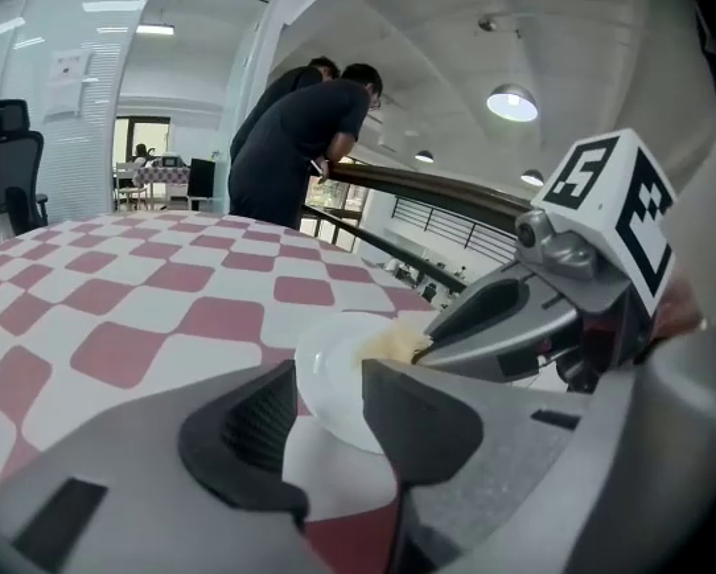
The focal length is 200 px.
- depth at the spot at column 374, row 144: 4.149m
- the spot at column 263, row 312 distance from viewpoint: 0.213m
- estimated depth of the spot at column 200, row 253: 0.275m
